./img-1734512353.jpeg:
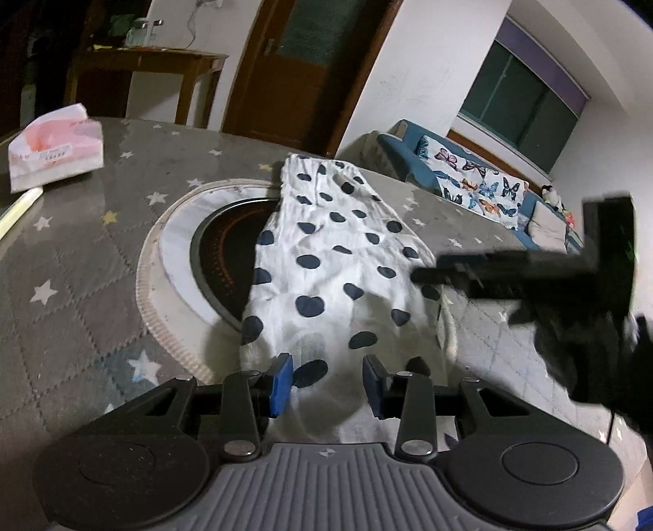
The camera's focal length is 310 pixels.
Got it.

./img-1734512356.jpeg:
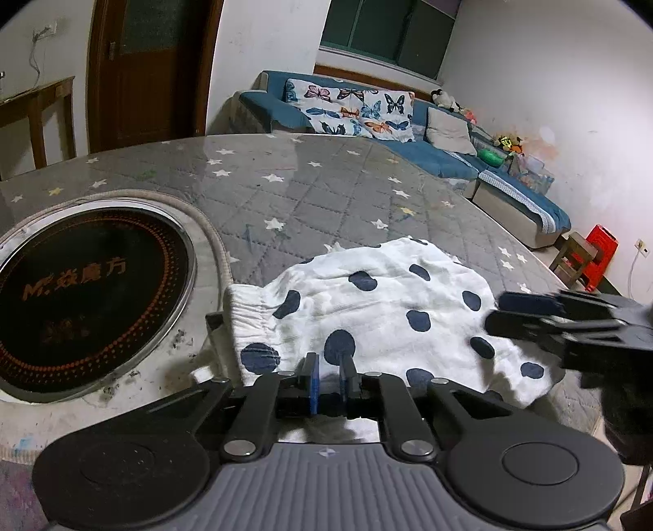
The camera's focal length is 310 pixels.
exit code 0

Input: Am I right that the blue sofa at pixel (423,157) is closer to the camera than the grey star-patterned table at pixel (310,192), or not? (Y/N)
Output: N
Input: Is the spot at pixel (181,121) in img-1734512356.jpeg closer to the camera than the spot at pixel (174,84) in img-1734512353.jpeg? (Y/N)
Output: N
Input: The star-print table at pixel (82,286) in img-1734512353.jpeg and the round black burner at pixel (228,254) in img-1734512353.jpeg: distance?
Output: 129 mm
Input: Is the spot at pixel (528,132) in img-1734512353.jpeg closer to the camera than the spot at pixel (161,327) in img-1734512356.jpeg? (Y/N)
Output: N
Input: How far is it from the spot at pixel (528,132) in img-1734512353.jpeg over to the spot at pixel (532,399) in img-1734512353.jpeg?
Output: 3707 mm
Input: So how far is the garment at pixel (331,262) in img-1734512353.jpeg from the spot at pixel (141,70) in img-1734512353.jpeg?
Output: 1421 mm
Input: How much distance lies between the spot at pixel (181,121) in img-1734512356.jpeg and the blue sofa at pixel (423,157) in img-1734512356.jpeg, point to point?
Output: 1778 mm
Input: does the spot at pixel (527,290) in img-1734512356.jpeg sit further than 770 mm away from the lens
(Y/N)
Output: N
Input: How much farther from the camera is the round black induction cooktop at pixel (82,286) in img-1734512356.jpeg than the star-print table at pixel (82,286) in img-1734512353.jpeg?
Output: 27 mm
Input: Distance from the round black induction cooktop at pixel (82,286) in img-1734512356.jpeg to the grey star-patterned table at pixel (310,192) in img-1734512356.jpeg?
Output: 284 mm
